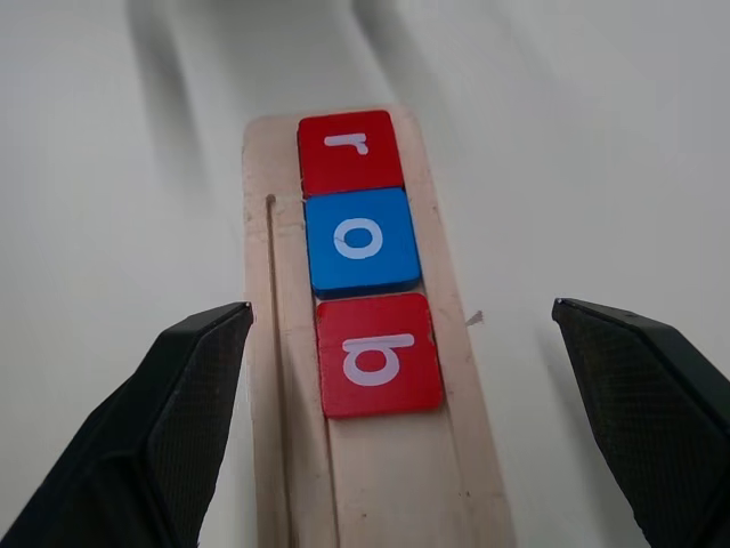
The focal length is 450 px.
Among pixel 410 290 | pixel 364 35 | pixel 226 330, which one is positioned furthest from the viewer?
pixel 364 35

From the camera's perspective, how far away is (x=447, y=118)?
15.8cm

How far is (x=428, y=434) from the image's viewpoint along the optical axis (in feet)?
0.358

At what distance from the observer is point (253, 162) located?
0.140 metres

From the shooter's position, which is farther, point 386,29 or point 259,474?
point 386,29

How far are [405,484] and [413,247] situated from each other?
58 millimetres

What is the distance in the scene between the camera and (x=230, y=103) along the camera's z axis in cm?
16.1

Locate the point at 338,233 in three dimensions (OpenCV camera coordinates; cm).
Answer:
(-0.5, -1.1, 12.1)

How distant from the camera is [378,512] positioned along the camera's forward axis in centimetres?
10.1

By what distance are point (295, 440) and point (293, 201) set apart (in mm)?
66

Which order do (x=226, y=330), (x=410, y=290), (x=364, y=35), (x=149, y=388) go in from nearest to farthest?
(x=149, y=388) < (x=226, y=330) < (x=410, y=290) < (x=364, y=35)

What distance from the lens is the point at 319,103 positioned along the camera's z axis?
16.1 cm

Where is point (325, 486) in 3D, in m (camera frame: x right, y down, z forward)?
(-0.008, 0.049, 0.103)

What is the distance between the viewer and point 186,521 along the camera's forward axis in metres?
0.067

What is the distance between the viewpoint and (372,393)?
104 mm

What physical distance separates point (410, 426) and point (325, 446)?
0.021 m

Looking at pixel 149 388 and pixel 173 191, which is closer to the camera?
pixel 149 388

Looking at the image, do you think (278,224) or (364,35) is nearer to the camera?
(278,224)

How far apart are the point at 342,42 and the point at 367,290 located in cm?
11.0

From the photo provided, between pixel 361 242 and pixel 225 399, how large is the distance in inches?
2.12

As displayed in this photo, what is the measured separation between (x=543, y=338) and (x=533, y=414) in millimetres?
22

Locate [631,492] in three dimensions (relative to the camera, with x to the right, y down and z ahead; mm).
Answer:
(47, 38, 76)

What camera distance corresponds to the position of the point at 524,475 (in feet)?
0.362
